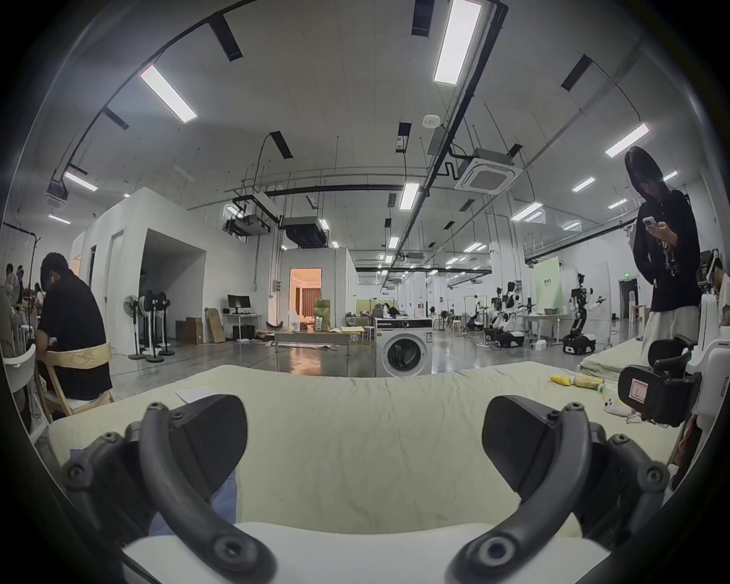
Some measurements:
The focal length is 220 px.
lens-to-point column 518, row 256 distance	6.31 meters
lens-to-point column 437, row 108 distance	3.48 meters
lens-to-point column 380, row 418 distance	0.64 meters
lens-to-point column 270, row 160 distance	5.30 meters
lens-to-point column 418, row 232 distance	9.62 meters
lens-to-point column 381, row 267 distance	8.94 meters
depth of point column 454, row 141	4.46 meters
